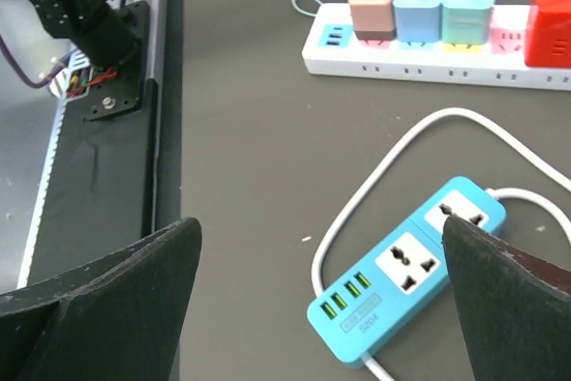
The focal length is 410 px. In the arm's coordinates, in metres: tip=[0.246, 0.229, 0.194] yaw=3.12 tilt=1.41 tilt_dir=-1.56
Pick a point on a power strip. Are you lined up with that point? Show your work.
Power strip: pixel (357, 315)
Going straight down, the gripper lands at: (364, 313)
Error right in the picture ≈ -0.005 m
Error up in the picture ≈ -0.001 m
Picture right, in the arm's axes = (cos(yaw), sin(yaw)) = (cos(3.12), sin(3.12)) = (-1.000, 0.022)
Picture up, in the arm's axes = (-sin(yaw), cos(yaw)) = (-0.022, -1.000)
Move = error right * picture right + error up * picture up = -0.005 * (-1.000, 0.022) + (-0.001) * (-0.022, -1.000) = (0.005, 0.001) m
New position = tip + move = (0.246, 0.229) + (0.005, 0.001) = (0.251, 0.230) m
Length of the move = sqrt(0.005^2 + 0.001^2) = 0.005 m
Lined up (within 0.02 m)? 0.005 < 0.02, so yes
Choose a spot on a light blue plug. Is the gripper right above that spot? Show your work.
Light blue plug: pixel (466, 16)
Going straight down, the gripper lands at: (364, 313)
Error right in the picture ≈ 0.102 m
Error up in the picture ≈ 0.236 m
Picture right, in the arm's axes = (cos(yaw), sin(yaw)) = (cos(3.12), sin(3.12)) = (-1.000, 0.022)
Picture up, in the arm's axes = (-sin(yaw), cos(yaw)) = (-0.022, -1.000)
Move = error right * picture right + error up * picture up = 0.102 * (-1.000, 0.022) + 0.236 * (-0.022, -1.000) = (-0.107, -0.234) m
New position = tip + move = (0.246, 0.229) + (-0.107, -0.234) = (0.139, -0.005) m
Length of the move = sqrt((-0.107)^2 + (-0.234)^2) = 0.257 m
Lined up (within 0.02 m)? 0.257 >= 0.02, so no
